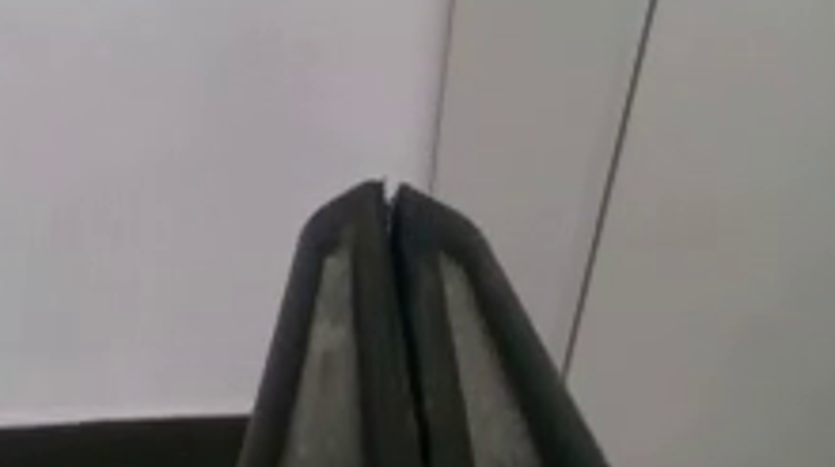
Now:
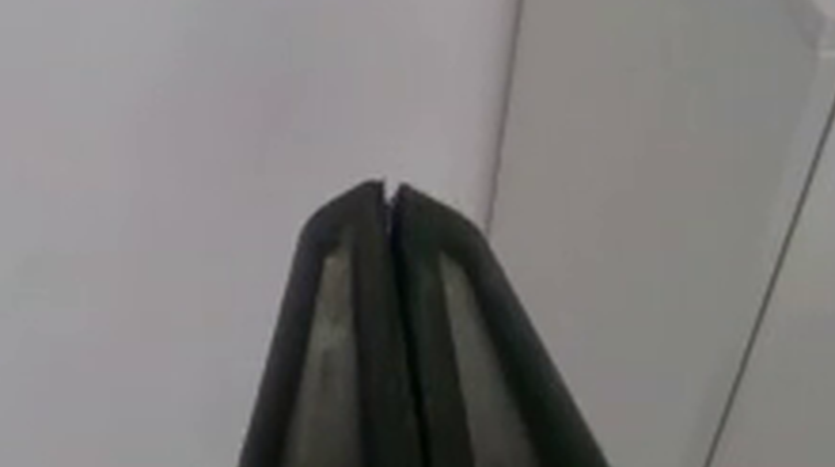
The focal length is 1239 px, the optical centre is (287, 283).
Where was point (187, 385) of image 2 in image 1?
[167, 149]
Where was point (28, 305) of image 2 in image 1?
[15, 53]
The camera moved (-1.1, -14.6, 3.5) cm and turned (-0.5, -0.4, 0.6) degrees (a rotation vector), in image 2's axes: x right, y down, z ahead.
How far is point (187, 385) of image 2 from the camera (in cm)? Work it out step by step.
Match in image 1: (167, 149)
Lens distortion: small
Without the rotation = (167, 149) rotated by (0.5, 0.4, -0.6) degrees = (174, 139)
Parallax in y = 139 − 385 = -246 px
Pixels from centre = 139 − 283 = -144 px
Depth = (focal length × move down − pixels from centre × move ahead) ÷ parallax = (1239 × (-14.6) − (-144) × 3.5) ÷ (-246) = (-18089.4 − (-504)) ÷ (-246) = -17585.4 ÷ (-246) = 71.5 cm
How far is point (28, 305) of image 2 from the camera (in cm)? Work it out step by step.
Match in image 1: (15, 53)
Lens distortion: small
Without the rotation = (15, 53) rotated by (0.5, 0.4, -0.6) degrees = (21, 45)
Parallax in y = 45 − 305 = -260 px
Pixels from centre = 45 − 283 = -238 px
Depth = (focal length × move down − pixels from centre × move ahead) ÷ parallax = (1239 × (-14.6) − (-238) × 3.5) ÷ (-260) = (-18089.4 − (-833)) ÷ (-260) = -17256.4 ÷ (-260) = 66.4 cm
